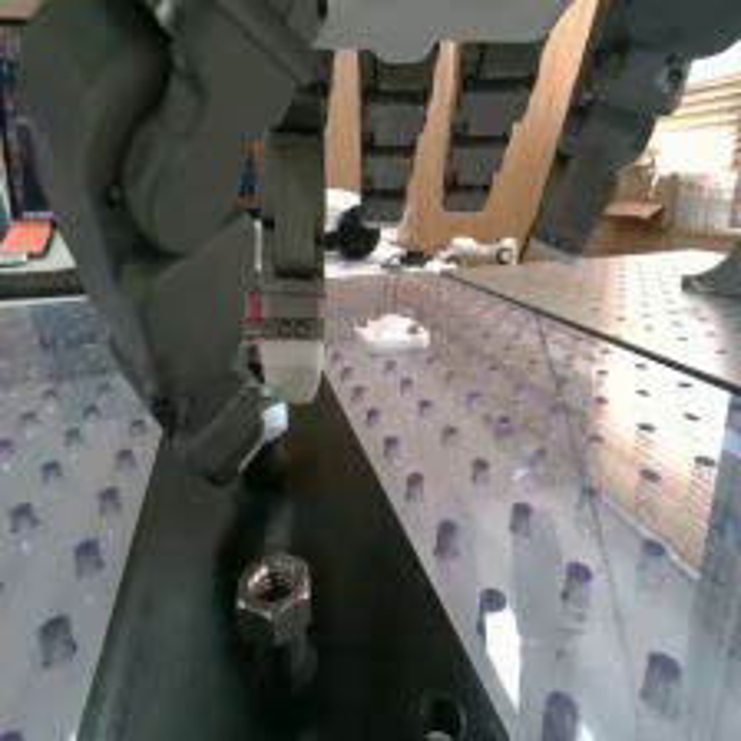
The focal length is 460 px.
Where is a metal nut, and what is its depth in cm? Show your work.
Location: (272, 610)
Edges: (236, 602), (309, 602)
Span in the image = 309 - 236 = 73 px
Actual span ≈ 1.2 cm
Depth = focal length × actual span / span in the image = 460 × 1.2 / 73 = 7.6 cm
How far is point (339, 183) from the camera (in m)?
2.557
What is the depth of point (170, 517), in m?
0.122
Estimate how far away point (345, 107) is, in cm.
249.1
